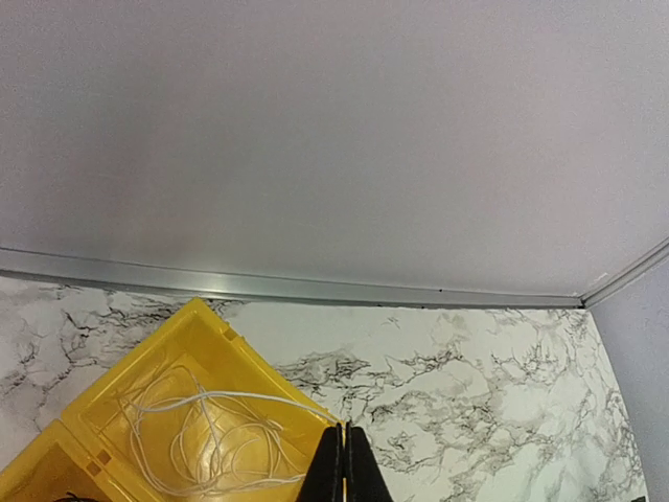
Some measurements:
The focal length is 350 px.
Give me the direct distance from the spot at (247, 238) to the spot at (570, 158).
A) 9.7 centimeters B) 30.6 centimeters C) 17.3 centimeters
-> B)
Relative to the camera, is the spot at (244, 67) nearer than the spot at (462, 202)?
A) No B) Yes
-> B)
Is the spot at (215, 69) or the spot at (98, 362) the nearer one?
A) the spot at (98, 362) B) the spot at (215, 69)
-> B)
